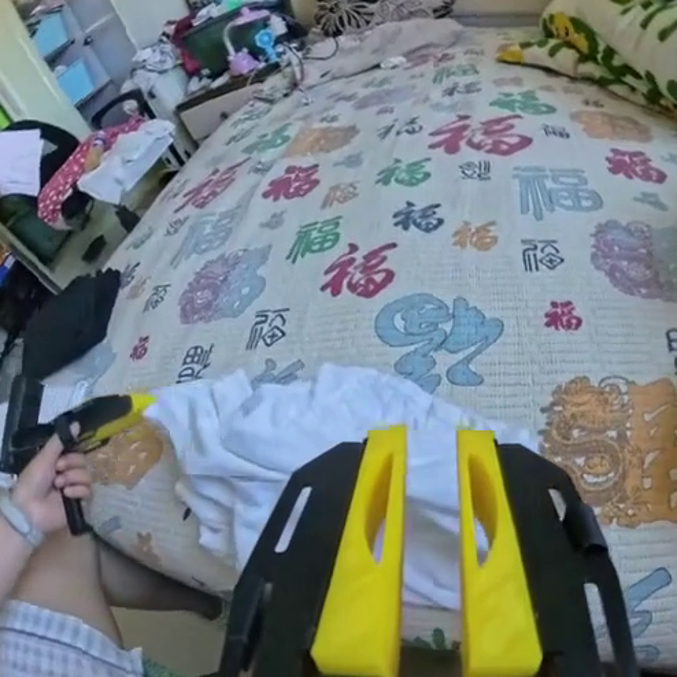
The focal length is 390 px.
Input: Next, the distance between the spot at (377, 162) and the spot at (485, 129). (Unit: inches) Number only.
Output: 9.2
Input: How distant is the spot at (291, 252) from the spot at (643, 469) in inches? Number only.
Output: 22.6
Input: Please determine how far apart the spot at (361, 385) and the spot at (350, 392) are. (Unit: inches) Number only.
Output: 0.7
Input: Tell me the distance between the camera and the spot at (291, 252). (Unit: inches) Number only.
Output: 25.2
